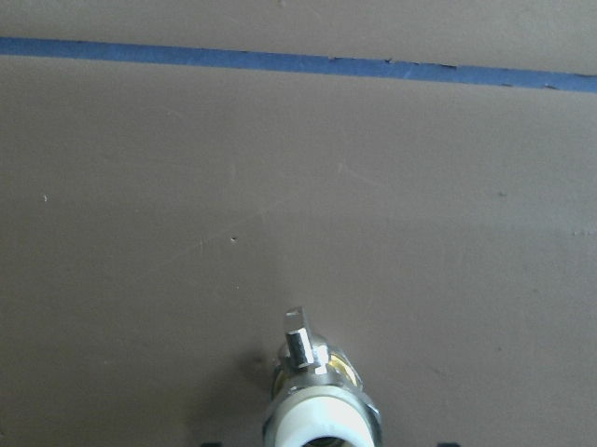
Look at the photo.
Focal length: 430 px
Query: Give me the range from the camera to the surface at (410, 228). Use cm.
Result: Depth: 23.1 cm.
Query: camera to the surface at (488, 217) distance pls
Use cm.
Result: 23.2 cm, roughly.
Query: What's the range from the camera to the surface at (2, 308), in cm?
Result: Roughly 22.6 cm from the viewpoint.
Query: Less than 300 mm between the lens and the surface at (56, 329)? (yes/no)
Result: Yes.
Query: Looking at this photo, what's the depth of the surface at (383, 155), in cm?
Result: 23.3 cm from the camera.
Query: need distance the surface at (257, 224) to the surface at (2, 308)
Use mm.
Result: Around 141 mm, point to point.
